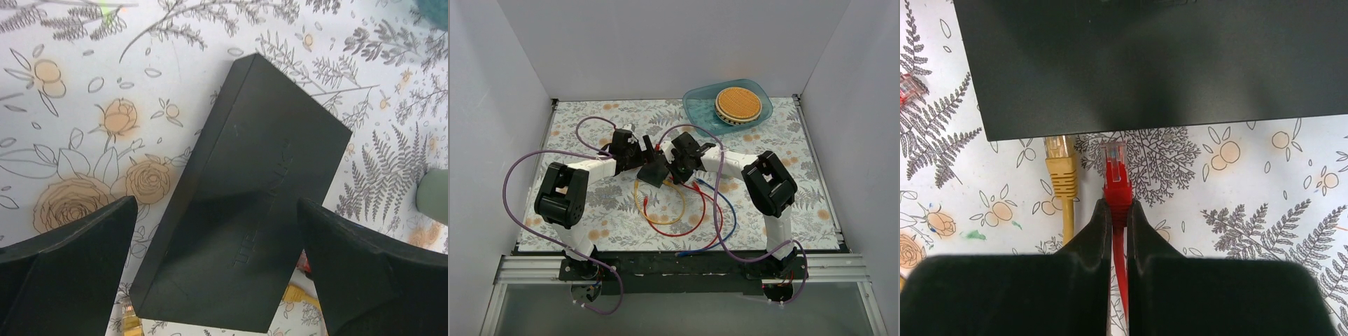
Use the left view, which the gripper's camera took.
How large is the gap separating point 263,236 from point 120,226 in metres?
0.091

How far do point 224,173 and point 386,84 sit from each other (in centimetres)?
19.8

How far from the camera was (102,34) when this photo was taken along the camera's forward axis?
137 mm

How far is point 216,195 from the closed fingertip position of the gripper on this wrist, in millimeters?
6

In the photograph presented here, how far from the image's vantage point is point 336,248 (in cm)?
10.1

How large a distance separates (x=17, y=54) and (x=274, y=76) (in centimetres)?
12.9

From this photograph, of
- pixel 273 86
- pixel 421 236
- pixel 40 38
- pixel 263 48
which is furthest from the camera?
pixel 421 236

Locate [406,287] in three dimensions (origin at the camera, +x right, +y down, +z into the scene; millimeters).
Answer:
(44, 27, 63)

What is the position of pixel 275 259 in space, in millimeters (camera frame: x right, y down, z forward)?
(38, 60, 184)

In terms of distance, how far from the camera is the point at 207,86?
0.168 metres

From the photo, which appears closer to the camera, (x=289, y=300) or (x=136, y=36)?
(x=136, y=36)

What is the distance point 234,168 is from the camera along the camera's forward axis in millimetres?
157

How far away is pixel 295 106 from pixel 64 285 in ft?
0.490

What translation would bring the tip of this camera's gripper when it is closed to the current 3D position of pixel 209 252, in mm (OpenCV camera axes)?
(-4, 30, 9)

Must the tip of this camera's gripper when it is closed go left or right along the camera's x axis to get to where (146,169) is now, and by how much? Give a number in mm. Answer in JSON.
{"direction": "left", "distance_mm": 40}

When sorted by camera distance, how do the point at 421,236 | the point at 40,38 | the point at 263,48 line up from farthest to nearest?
the point at 421,236 → the point at 263,48 → the point at 40,38

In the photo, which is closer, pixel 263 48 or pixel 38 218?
pixel 38 218

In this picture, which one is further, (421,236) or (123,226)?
(421,236)

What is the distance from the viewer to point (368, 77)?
0.776ft

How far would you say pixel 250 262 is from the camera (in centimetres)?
17.4

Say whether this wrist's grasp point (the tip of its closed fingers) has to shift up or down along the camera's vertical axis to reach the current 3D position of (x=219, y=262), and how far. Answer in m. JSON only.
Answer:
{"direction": "down", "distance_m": 0.037}

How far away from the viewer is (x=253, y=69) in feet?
0.499

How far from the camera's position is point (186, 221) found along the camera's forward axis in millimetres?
148

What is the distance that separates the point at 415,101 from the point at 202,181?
0.258 metres

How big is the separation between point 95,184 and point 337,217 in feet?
0.395

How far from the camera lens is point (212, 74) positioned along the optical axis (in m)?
0.168

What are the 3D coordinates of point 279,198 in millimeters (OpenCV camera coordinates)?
(39, 18, 177)
